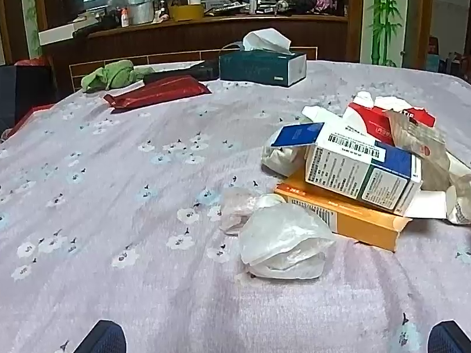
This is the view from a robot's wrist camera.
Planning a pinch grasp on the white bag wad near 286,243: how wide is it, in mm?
About 55 mm across.
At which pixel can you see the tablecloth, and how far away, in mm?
176,159, 377 mm
